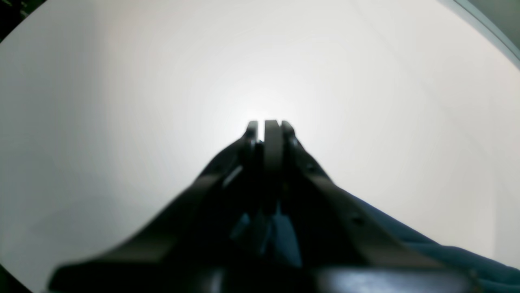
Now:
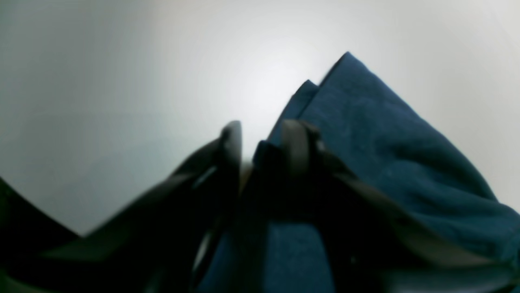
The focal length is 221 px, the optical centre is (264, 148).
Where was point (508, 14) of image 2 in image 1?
[409, 61]
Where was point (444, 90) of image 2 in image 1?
[360, 132]
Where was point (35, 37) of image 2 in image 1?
[20, 150]
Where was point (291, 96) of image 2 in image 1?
hidden
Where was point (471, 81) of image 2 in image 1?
[383, 121]
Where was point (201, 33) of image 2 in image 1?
[152, 125]
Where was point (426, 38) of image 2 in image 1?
[339, 94]
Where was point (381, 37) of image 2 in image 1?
[300, 101]
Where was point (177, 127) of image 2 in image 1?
[134, 203]
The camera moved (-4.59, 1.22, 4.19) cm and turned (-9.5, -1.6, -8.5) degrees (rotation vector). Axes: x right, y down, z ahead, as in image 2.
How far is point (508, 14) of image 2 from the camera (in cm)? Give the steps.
Match in image 1: (409, 61)
Lens distortion: too large to triangulate
Depth by eye ≈ 25.5 cm
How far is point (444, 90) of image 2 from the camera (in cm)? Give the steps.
Match in image 1: (360, 132)
Lens distortion: small
With the camera's turn undone = (360, 132) rotated by (9.5, 1.6, 8.5) degrees = (374, 110)
Shift in x = 374 - 444 = -70 px
Pixels from centre = 374 - 264 = 110 px
Depth = (focal length × move right - pixels from centre × move ahead) / shift = (221 × (-4.59) - 110 × 4.19) / (-70) = (-1014.39 - 460.9) / (-70) = -1475.29 / (-70) = 21.1 cm
